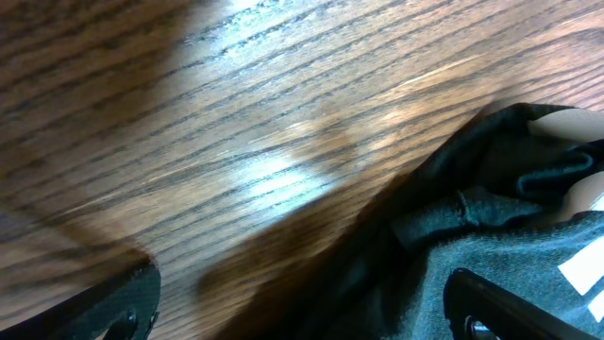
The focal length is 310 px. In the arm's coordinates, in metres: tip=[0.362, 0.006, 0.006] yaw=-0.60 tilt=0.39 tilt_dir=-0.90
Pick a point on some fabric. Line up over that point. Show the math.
Fabric: at (464, 217)
Where the gripper would land: (280, 237)
Gap right in the picture ≈ 0.060 m
Gap up in the picture ≈ 0.010 m
Picture right, in the arm's axes = (cos(yaw), sin(yaw)) = (cos(-0.60), sin(-0.60)) = (0.825, -0.565)
Picture up, in the arm's axes = (-sin(yaw), cos(yaw)) = (0.565, 0.825)
Move = gap right × picture right + gap up × picture up = 0.060 × (0.825, -0.565) + 0.010 × (0.565, 0.825) = (0.055, -0.026) m
Goal = tip + move = (0.362, 0.006) + (0.055, -0.026) = (0.417, -0.020) m
Distance to move = √(0.055² + (-0.026)²) = 0.061 m
Lined up before moving (within 0.02 m)? 0.061 ≥ 0.02, so no
